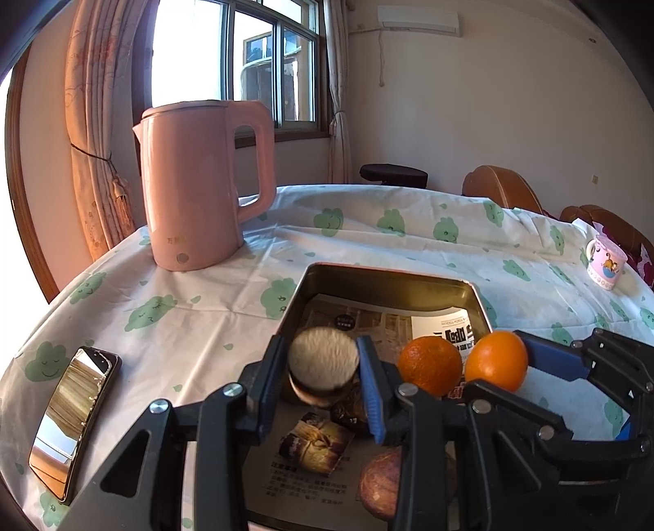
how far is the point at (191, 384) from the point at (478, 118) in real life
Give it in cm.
266.7 cm
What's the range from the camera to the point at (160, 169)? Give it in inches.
9.0 in
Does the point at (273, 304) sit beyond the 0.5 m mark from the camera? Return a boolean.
false
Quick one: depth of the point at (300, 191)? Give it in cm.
39.3 cm
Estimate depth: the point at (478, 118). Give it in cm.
161.0 cm
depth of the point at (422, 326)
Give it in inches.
8.3 in
